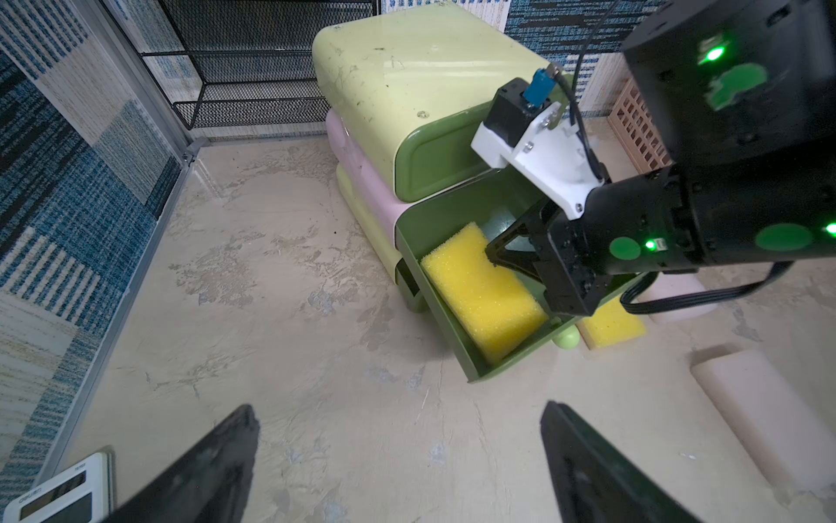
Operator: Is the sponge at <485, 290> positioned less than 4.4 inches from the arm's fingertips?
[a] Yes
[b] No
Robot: [b]
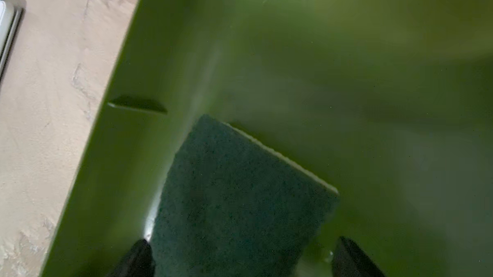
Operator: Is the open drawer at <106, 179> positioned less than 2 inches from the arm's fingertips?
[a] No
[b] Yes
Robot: [a]
